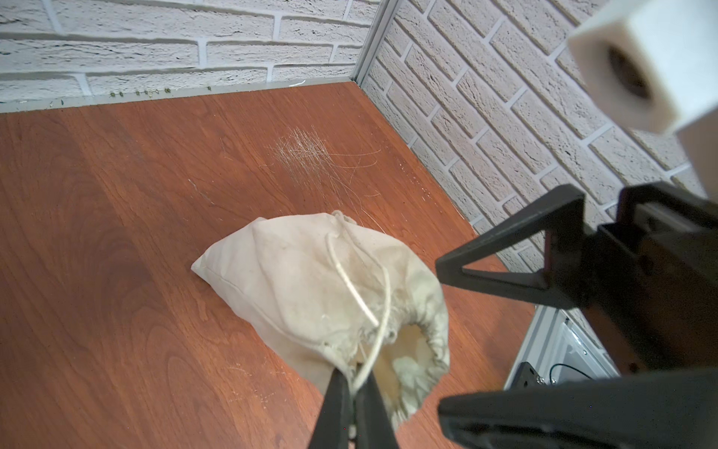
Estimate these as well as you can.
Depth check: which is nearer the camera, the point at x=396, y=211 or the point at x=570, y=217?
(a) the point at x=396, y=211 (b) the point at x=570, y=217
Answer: b
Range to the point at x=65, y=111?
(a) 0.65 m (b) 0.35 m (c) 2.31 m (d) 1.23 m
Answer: b
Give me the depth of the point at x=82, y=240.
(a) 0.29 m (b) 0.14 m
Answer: a
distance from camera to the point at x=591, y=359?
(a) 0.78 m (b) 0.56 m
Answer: b
